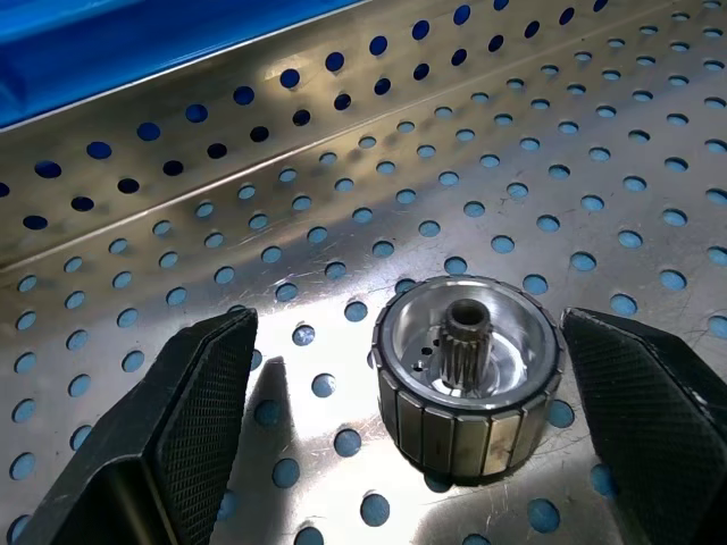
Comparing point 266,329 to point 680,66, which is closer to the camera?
point 266,329

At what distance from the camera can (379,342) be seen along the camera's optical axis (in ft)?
0.293

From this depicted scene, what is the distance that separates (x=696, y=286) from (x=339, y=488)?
0.099 m

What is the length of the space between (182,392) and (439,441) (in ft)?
0.154

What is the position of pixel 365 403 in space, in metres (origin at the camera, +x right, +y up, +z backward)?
(0.001, -0.029, -0.103)

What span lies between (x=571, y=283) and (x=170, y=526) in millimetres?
102

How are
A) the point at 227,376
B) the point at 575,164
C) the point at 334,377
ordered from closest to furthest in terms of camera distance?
the point at 227,376, the point at 334,377, the point at 575,164

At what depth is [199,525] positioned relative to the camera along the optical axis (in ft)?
0.224

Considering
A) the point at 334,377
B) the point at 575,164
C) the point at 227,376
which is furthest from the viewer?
the point at 575,164

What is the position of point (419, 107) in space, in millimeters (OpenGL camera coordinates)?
(21, 61, -157)

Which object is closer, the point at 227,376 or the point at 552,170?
the point at 227,376

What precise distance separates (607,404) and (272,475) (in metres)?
0.069

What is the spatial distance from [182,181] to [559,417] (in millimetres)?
128

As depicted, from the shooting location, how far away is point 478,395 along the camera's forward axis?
0.277 ft

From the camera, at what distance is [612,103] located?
0.147 metres

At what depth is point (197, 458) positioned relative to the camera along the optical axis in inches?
2.64

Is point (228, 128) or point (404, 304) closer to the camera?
point (404, 304)

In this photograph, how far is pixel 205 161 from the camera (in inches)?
5.63

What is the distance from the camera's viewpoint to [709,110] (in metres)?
0.140

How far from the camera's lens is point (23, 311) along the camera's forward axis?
5.04 inches

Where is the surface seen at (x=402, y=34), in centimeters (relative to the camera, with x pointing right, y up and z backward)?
(1.4, 7.8, -14.0)

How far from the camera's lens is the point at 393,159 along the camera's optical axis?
145 mm

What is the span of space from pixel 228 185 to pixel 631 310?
12.3 cm
